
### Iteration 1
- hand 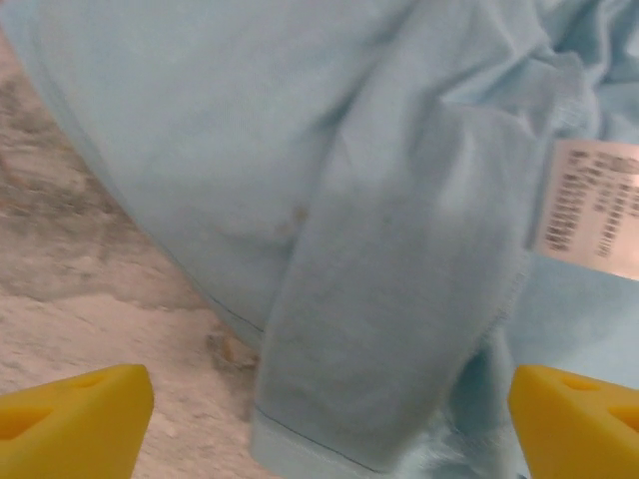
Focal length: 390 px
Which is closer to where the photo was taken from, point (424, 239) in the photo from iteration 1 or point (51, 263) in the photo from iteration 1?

Point (424, 239) in the photo from iteration 1.


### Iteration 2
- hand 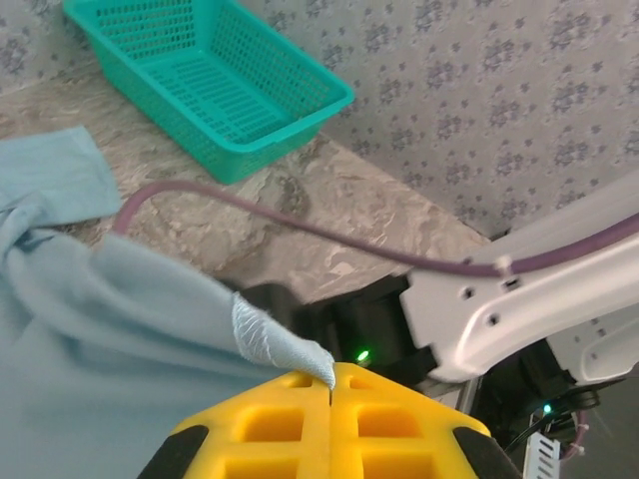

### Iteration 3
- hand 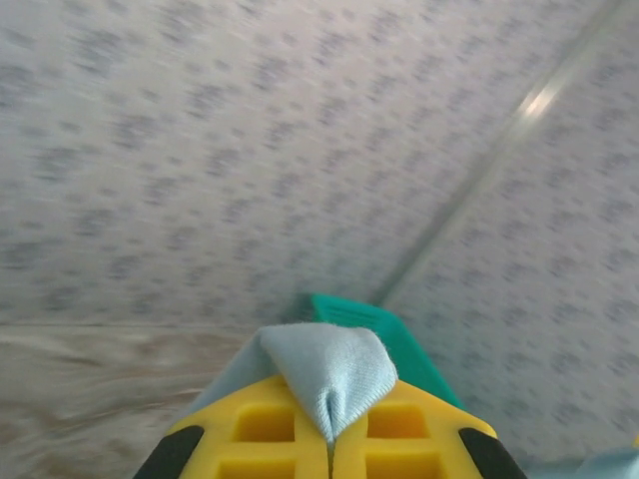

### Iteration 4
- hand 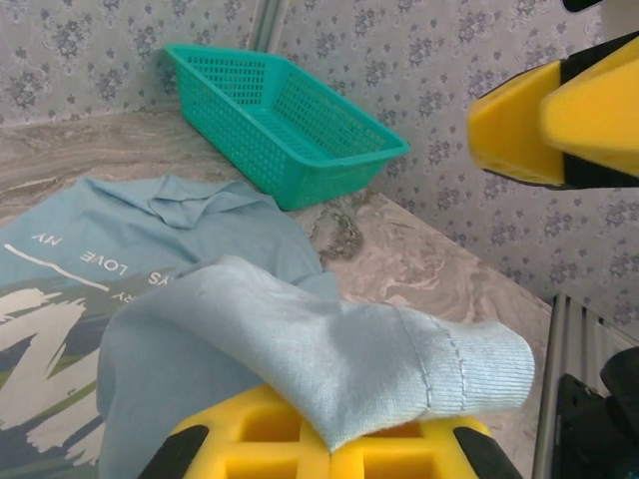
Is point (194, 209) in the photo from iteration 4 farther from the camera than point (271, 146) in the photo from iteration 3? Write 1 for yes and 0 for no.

0


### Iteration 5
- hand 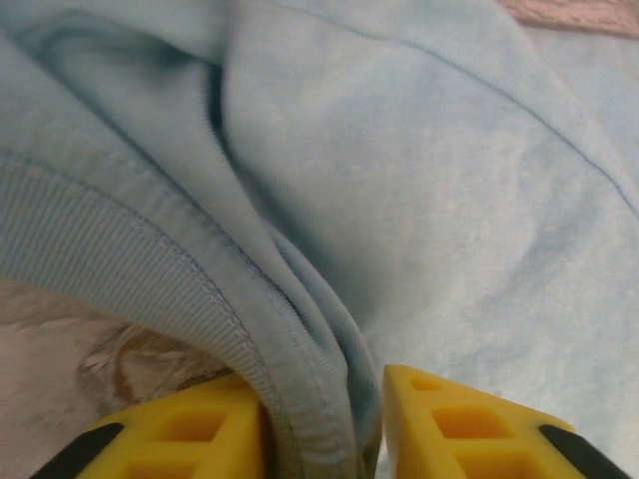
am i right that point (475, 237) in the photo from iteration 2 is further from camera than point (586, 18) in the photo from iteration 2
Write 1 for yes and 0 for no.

1

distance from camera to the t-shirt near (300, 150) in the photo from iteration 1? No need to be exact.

0.13 m.

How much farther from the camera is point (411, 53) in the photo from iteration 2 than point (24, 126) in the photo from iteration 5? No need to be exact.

0.55 m.

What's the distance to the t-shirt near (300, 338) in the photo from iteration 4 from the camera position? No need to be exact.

0.08 m.

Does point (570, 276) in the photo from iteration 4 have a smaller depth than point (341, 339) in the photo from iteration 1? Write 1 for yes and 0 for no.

0

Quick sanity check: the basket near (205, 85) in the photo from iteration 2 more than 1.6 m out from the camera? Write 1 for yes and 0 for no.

0

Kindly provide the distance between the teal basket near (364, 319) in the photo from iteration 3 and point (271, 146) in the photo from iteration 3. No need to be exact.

0.48 m.

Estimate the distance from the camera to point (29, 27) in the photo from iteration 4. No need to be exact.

0.46 m.

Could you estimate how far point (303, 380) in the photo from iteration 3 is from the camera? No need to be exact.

0.07 m.

